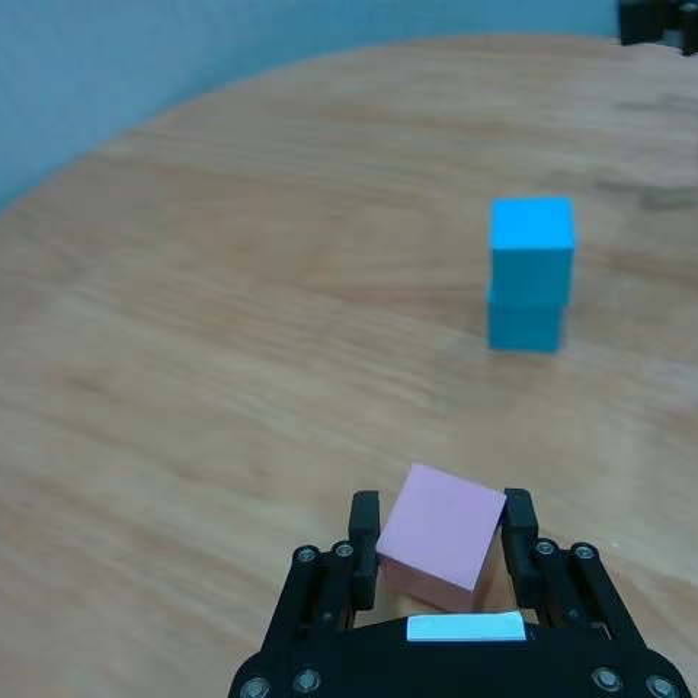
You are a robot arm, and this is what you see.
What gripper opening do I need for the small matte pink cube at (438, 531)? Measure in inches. About 1.2 inches
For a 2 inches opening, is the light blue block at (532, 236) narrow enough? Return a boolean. True
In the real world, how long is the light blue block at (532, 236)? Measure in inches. About 1.6 inches
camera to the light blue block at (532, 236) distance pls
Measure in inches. About 8.1 inches
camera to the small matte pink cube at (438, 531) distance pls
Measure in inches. About 6.5 inches
